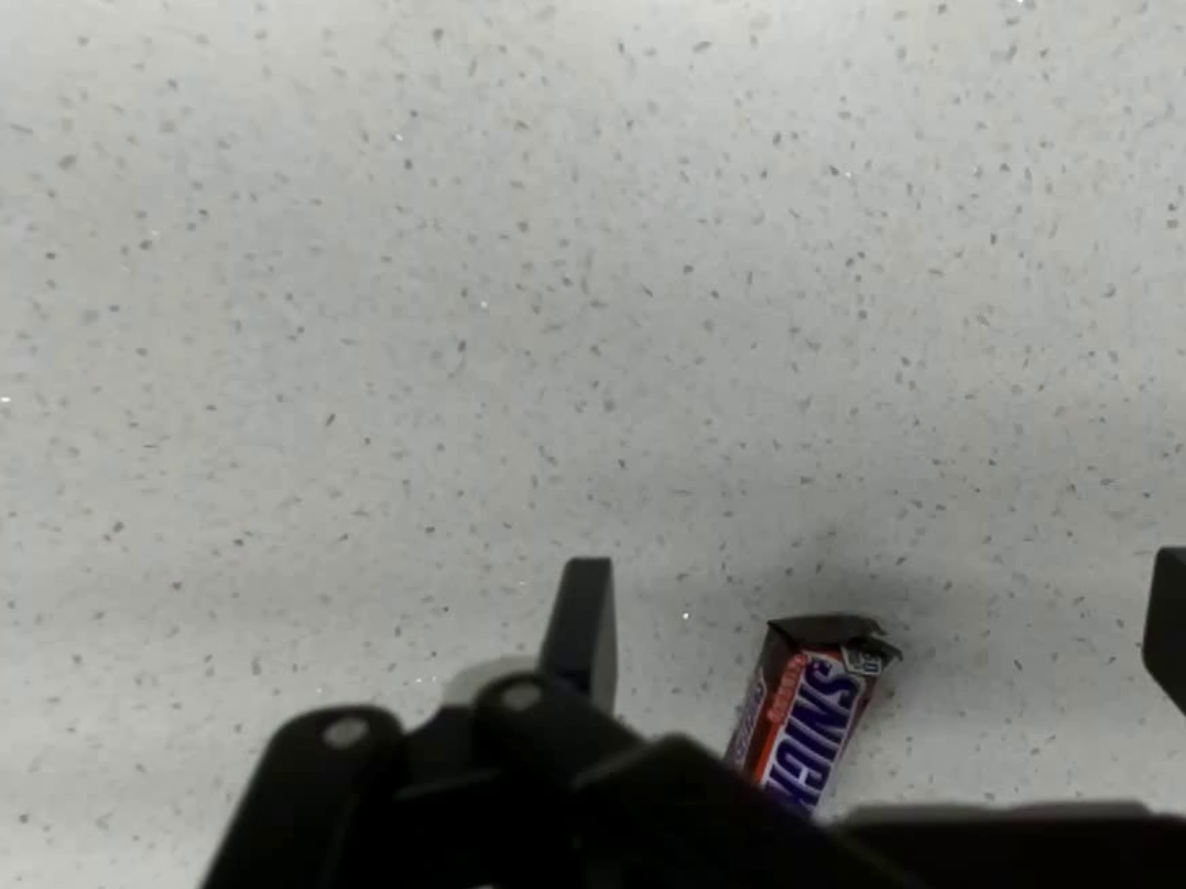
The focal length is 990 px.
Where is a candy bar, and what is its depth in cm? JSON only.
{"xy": [816, 707], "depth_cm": 27.0}
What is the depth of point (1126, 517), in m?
0.288
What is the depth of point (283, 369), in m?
0.258
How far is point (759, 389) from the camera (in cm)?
26.9
